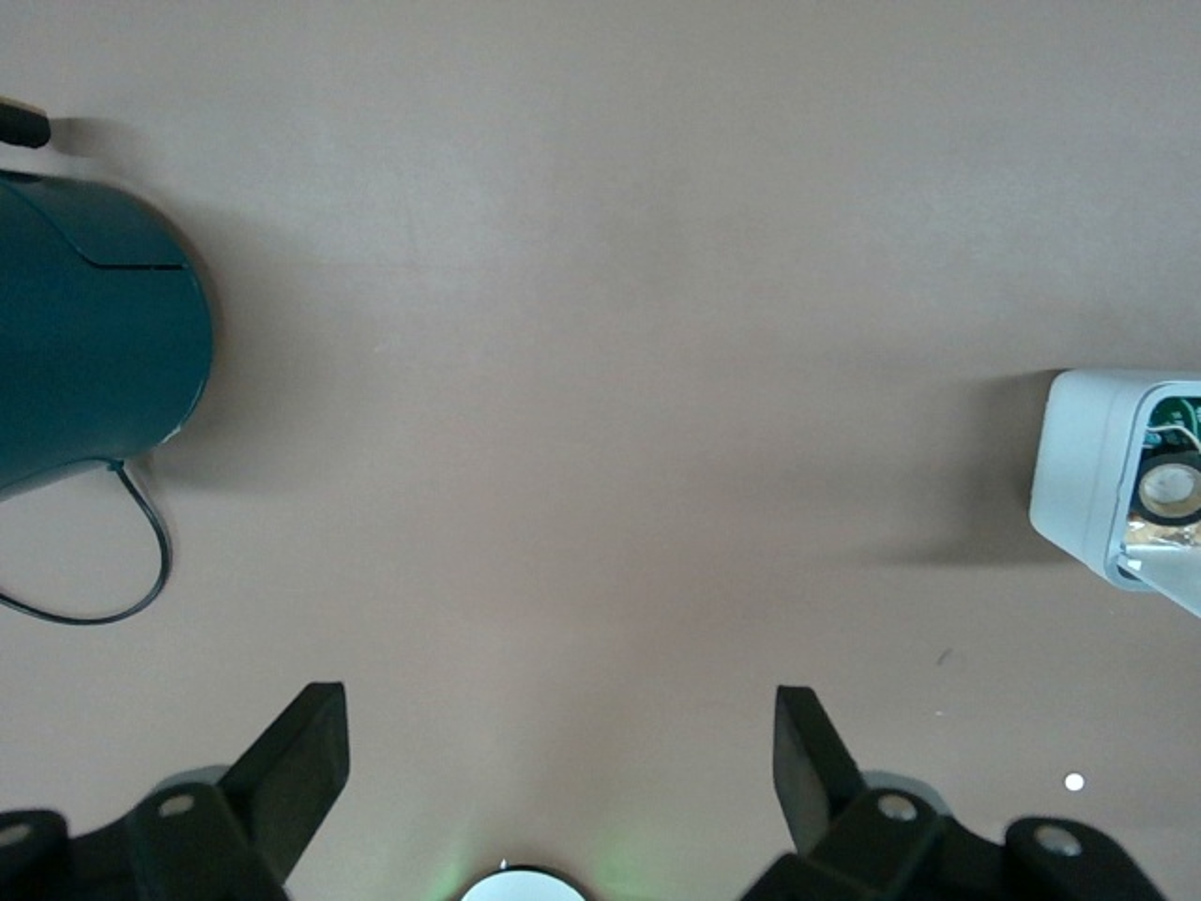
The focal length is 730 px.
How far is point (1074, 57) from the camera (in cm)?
53.8
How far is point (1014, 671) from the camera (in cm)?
66.0
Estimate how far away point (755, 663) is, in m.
0.668
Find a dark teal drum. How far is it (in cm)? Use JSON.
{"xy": [85, 331], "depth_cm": 46.4}
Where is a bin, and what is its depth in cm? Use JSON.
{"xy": [1098, 470], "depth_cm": 51.8}
